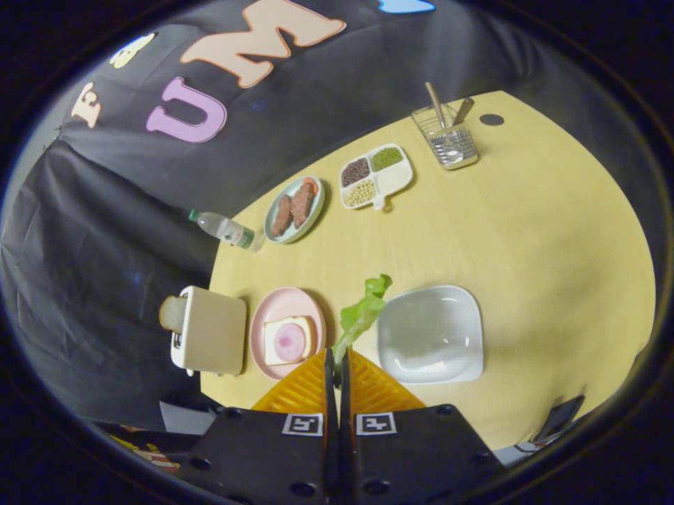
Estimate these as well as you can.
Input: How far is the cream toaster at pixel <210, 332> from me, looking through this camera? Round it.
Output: about 0.44 meters
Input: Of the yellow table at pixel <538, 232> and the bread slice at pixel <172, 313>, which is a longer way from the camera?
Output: the bread slice
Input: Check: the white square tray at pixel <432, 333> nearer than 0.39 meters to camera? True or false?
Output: true
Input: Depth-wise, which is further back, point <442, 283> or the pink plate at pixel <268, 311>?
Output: the pink plate at pixel <268, 311>
